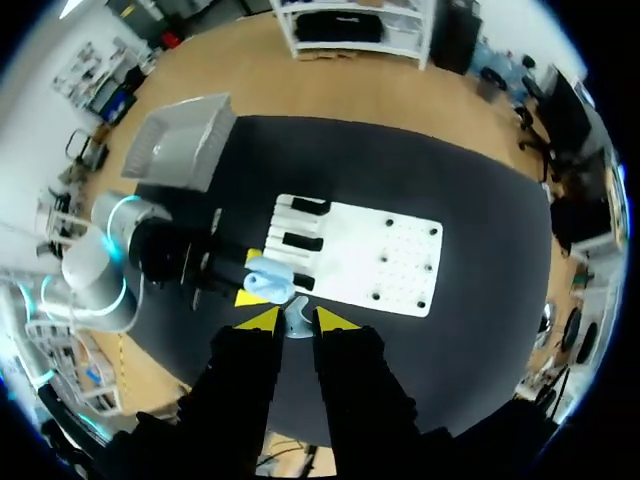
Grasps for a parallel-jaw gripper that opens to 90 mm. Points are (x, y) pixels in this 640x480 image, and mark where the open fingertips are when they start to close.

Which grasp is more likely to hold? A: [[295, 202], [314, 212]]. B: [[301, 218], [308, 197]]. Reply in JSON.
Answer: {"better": "B", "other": "finger_hits_object"}

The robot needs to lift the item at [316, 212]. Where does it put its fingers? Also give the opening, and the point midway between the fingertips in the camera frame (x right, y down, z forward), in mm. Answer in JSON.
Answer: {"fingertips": [[309, 220], [315, 197]], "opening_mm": 42, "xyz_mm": [11, -41, 352]}

